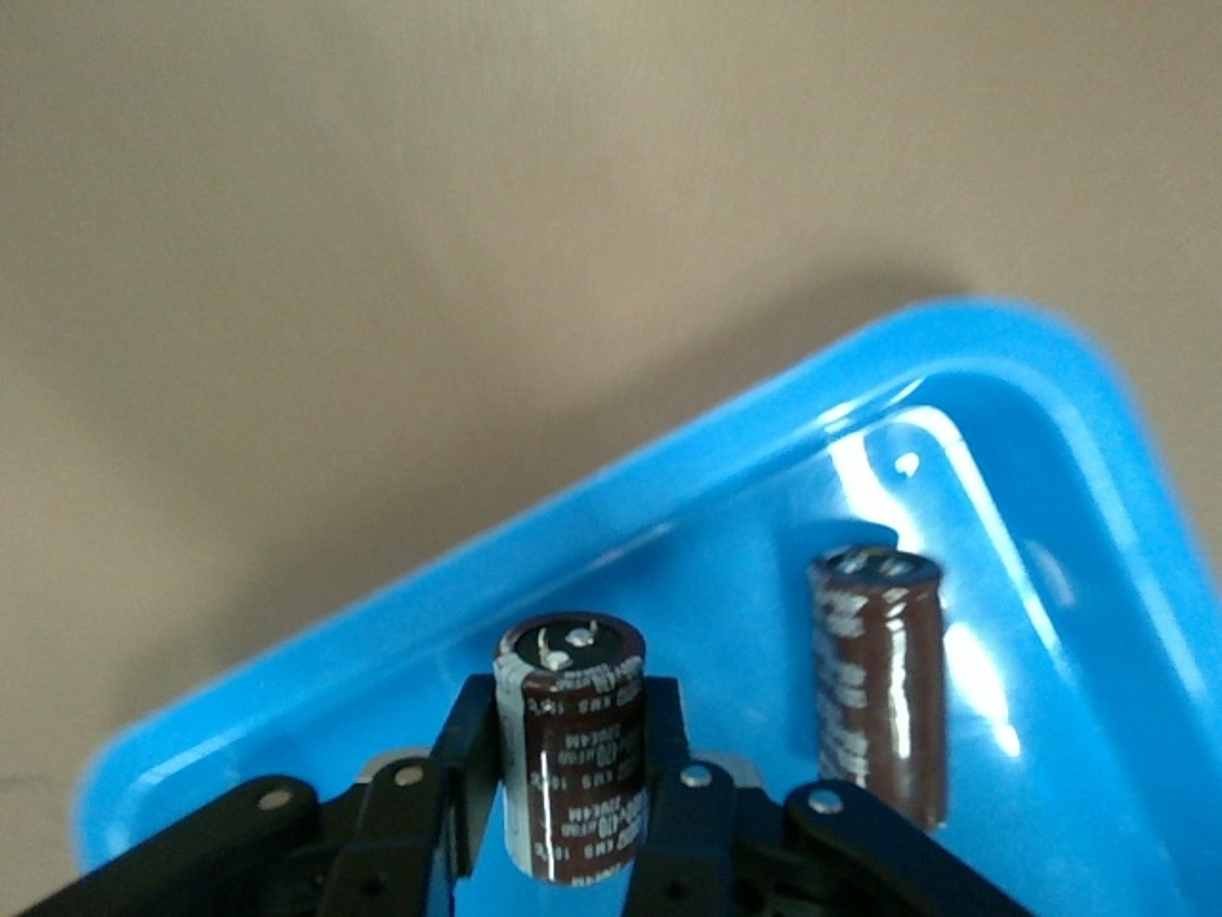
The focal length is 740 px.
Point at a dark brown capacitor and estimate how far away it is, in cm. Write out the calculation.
Location: (881, 669)
Endpoints: (817, 691), (943, 686)
Size in pixels = sqrt((943 - 817)**2 + (691 - 686)**2) = 126 px
Real size ~ 2.8 cm
Depth = focal length * real size / size in pixels = 740 * 2.8 / 126 = 16.4 cm
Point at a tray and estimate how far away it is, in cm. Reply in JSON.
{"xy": [965, 434], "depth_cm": 17.3}
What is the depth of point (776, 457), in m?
0.151
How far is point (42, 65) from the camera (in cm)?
17.9
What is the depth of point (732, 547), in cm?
18.5
